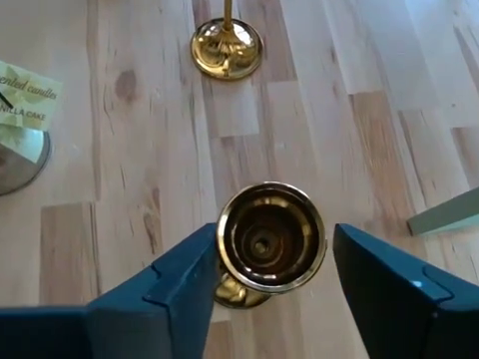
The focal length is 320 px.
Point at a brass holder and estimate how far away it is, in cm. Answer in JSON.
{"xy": [270, 235], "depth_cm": 10.5}
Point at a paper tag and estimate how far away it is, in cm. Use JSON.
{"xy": [31, 91], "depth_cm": 20.3}
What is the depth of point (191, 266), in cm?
7.3
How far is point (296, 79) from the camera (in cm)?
29.8
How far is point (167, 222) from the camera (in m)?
0.250
